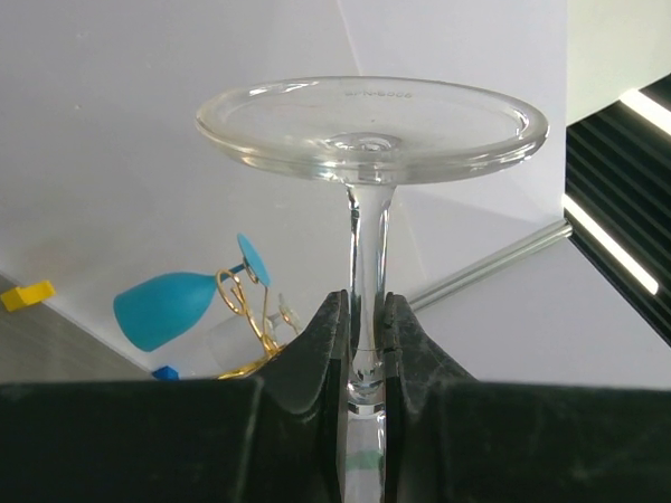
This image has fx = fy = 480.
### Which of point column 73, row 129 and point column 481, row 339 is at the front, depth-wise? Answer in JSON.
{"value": "point column 73, row 129"}

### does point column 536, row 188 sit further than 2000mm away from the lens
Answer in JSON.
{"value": false}

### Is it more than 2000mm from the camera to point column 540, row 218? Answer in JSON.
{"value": false}

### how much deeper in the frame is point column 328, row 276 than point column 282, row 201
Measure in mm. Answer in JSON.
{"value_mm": 167}

